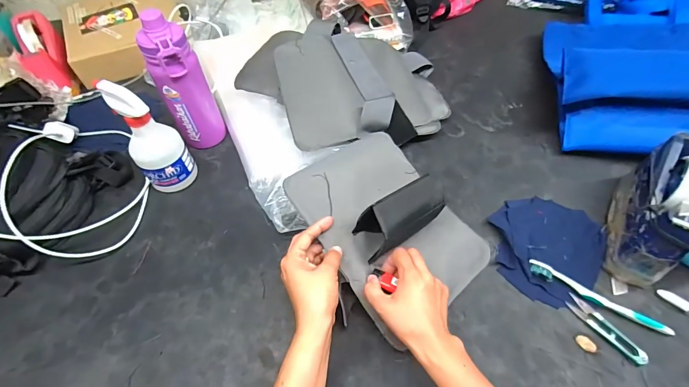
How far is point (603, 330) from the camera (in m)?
0.45
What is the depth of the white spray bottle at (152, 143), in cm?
55.0
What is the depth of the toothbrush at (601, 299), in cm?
46.8
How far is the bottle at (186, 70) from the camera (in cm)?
58.5
